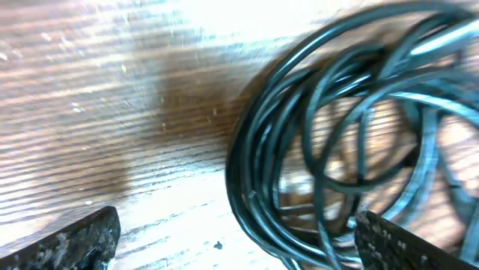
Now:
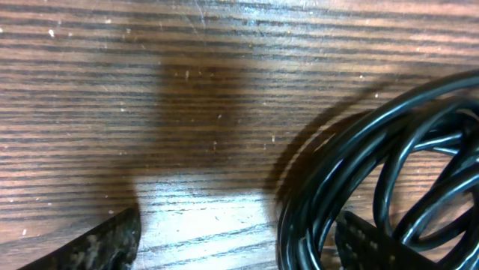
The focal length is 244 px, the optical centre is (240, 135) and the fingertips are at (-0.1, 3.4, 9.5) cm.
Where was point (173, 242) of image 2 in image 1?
[151, 222]
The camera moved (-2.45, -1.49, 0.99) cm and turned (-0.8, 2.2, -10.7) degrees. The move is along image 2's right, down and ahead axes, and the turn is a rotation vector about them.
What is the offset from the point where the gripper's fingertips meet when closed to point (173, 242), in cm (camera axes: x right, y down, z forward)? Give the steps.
In image 1: (151, 222)
Lens distortion: small
With the camera's turn undone = (151, 222) rotated by (0.8, -2.2, 10.7) degrees = (126, 200)
Disparity in x = 126 - 173 = -47 px
Pixels from centre = 126 - 240 = -114 px
Depth = (focal length * move right - pixels from centre * move ahead) / disparity = (244 * (-2.45) - (-114) * 0.99) / (-47) = (-597.8 - (-112.86)) / (-47) = -484.94 / (-47) = 10.3 cm
Right of the camera = (x - centre x) * depth / focal length = (173 - 240) * 10.3 / 244 = -2.8 cm
Down from the camera = (y - centre y) * depth / focal length = (242 - 135) * 10.3 / 244 = 4.5 cm
From the fingertips = (right, down, depth) - fingertips = (-2.8, 4.5, 10.3) - (-0.1, 3.4, 9.5) = (-2.7, 1.1, 0.8) cm
If I closed now, would that point be between the fingertips? maybe
